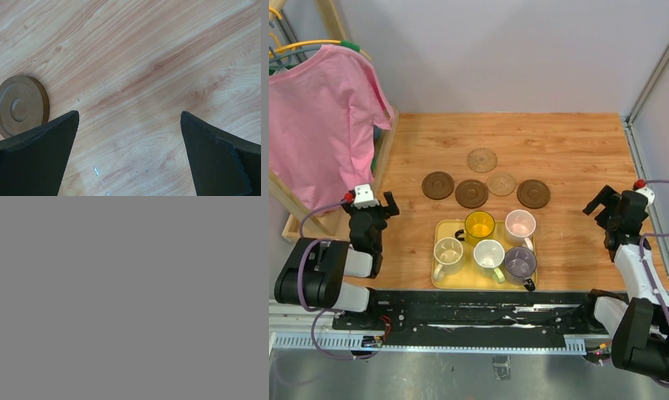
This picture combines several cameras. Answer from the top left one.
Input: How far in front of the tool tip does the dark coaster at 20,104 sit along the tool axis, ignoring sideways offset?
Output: 3.3in
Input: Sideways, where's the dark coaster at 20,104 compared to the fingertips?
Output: 7.2in left
